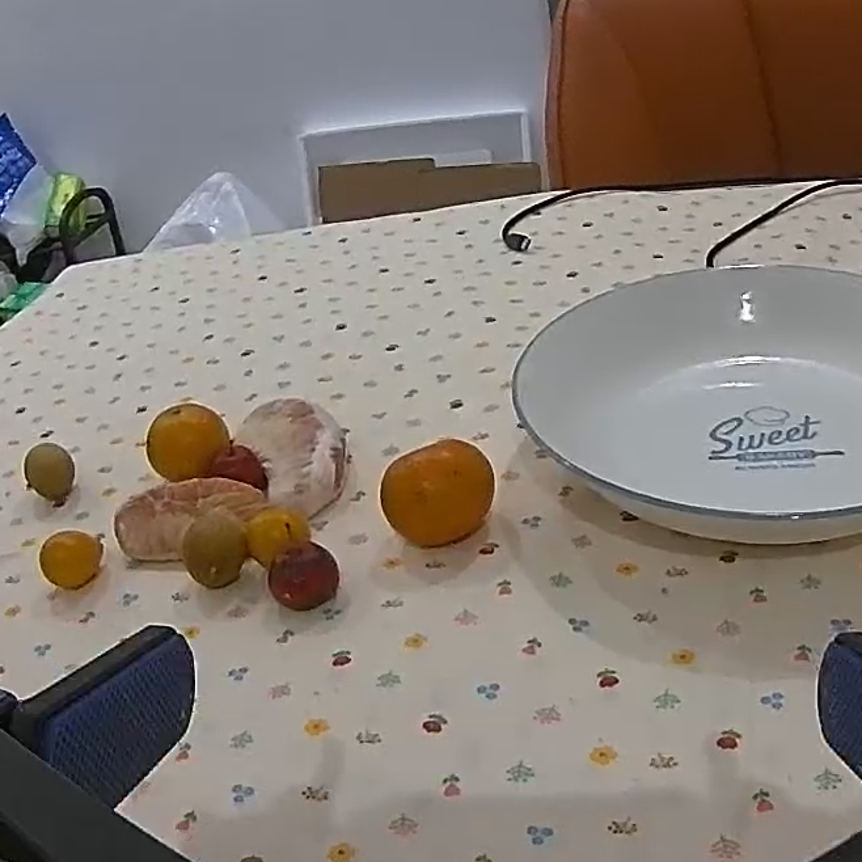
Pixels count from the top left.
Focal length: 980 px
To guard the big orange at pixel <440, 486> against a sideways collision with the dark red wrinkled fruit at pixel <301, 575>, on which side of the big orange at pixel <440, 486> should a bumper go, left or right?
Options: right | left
left

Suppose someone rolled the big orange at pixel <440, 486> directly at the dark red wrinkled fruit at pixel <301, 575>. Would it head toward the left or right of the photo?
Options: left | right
left

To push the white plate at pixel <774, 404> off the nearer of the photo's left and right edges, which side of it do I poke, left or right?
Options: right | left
left

